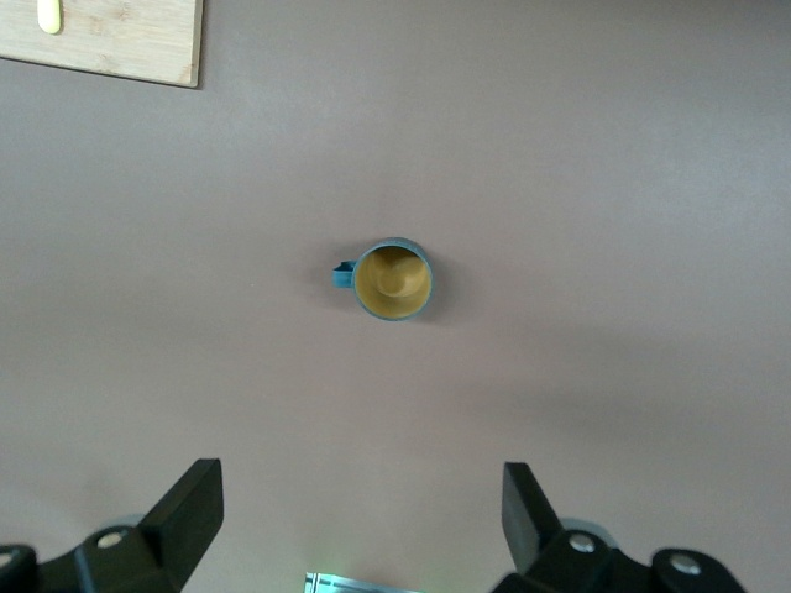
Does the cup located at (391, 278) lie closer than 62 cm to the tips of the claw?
Yes.
